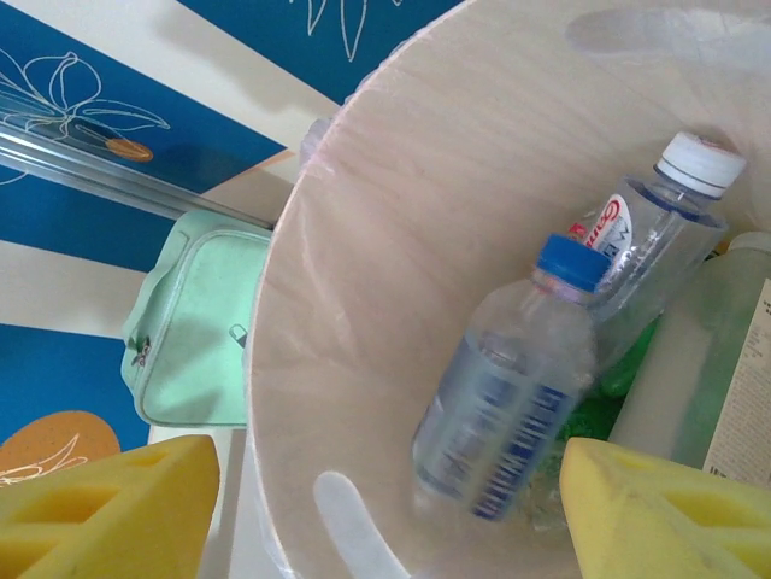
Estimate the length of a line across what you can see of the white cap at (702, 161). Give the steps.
Physical span ≈ 2.1 cm
Opposite edges: (689, 188), (712, 142)
Span in the image = √((712 − 689)² + (188 − 142)²) = 51 px
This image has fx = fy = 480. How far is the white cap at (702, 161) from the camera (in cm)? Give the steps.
Distance from the camera = focal length × physical span ÷ span in the image = 480 × 2.1 ÷ 51 = 19.8 cm
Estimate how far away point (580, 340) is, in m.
0.216
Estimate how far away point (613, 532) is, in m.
0.075
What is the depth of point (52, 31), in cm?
43.8
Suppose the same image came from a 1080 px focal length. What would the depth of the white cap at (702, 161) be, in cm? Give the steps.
Distance from the camera = focal length × physical span ÷ span in the image = 1080 × 2.1 ÷ 51 = 44.5 cm
